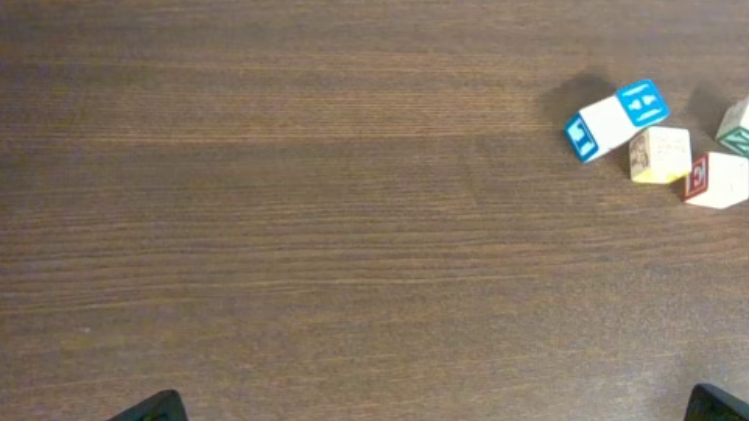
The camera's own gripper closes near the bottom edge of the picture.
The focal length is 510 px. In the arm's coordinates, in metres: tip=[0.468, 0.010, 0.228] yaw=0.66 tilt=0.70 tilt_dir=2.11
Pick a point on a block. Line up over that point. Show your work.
Block: at (606, 123)
Going straight down, the gripper lands at: (400, 377)
Error right in the picture: about 0.136 m
Error up in the picture: about 0.169 m
Picture right, in the arm's axes = (cos(yaw), sin(yaw)) = (cos(0.66), sin(0.66)) = (0.790, 0.613)
Picture up, in the arm's axes = (-sin(yaw), cos(yaw)) = (-0.613, 0.790)
Move = error right * picture right + error up * picture up = 0.136 * (0.790, 0.613) + 0.169 * (-0.613, 0.790) = (0.004, 0.217) m
Target = tip + move = (0.468, 0.010) + (0.004, 0.217) = (0.472, 0.227) m
Length of the move = sqrt(0.004^2 + 0.217^2) = 0.217 m
Lined up before the move (within 0.02 m)? 0.217 >= 0.02, so no
